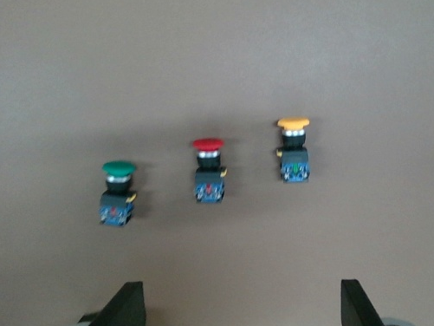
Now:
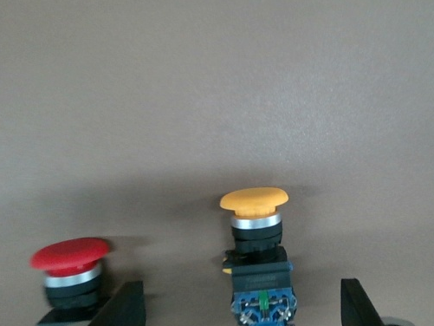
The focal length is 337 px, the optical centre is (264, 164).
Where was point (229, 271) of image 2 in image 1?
[281, 154]
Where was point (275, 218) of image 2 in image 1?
[302, 131]
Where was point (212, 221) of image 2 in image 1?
[271, 132]
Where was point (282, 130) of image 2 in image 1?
[308, 88]
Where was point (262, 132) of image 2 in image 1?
[298, 89]
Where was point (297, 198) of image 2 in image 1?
[313, 122]
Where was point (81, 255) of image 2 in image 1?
[213, 144]
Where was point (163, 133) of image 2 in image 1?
[249, 88]
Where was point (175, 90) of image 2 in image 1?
[256, 66]
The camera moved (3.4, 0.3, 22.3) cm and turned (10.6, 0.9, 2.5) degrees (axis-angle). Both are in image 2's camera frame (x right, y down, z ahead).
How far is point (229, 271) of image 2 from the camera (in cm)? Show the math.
Same point in image 1: (281, 154)
Lens distortion: small
Corrected for the turn = (281, 154) rotated by (-10.6, -0.9, -2.5) degrees = (277, 216)
Disparity in y = 216 - 271 = -55 px
Pixels from centre = 216 - 164 = 52 px
Depth = (focal length * move down - pixels from centre * move ahead) / disparity = (337 * 0.3 - 52 * 22.3) / (-55) = (101.1 - 1159.6) / (-55) = -1058.5 / (-55) = 19.2 cm
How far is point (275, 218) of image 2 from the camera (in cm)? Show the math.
Same point in image 1: (302, 131)
Lens distortion: small
Corrected for the turn = (302, 131) rotated by (-10.6, -0.9, -2.5) degrees = (296, 192)
Disparity in y = 192 - 218 = -26 px
Pixels from centre = 192 - 164 = 28 px
Depth = (focal length * move down - pixels from centre * move ahead) / disparity = (337 * 0.3 - 28 * 22.3) / (-26) = (101.1 - 624.4) / (-26) = -523.3 / (-26) = 20.1 cm
